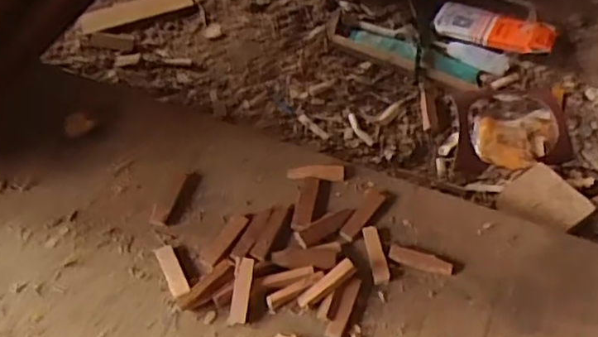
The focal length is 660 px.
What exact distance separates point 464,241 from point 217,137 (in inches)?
8.88

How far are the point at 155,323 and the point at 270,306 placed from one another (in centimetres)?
8.5

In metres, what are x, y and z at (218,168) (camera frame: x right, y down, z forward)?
(-0.067, 0.000, 0.549)

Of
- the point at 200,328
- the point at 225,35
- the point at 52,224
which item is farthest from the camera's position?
the point at 225,35

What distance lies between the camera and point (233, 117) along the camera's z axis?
2.061 feet

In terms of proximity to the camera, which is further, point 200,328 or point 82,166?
point 82,166

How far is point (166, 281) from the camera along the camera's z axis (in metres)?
0.496

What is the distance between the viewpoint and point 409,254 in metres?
0.498

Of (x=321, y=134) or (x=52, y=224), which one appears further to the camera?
(x=321, y=134)

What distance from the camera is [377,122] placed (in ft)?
2.072

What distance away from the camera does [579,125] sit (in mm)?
634

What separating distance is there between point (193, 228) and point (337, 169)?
0.416ft

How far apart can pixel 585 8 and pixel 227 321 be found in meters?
0.529

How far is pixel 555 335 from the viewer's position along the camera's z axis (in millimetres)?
465

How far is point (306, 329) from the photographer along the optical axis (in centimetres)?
46.9

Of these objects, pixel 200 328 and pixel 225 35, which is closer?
pixel 200 328

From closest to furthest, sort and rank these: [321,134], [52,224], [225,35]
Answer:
[52,224], [321,134], [225,35]

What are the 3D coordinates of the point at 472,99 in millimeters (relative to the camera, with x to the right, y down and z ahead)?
(173, -68, 650)

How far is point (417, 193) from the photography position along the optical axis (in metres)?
0.539

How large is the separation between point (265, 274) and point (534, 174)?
259mm

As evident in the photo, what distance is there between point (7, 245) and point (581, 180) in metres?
0.488

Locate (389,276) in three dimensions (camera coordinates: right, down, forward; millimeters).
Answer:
(69, 81, 493)

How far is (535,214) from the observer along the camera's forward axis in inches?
21.29
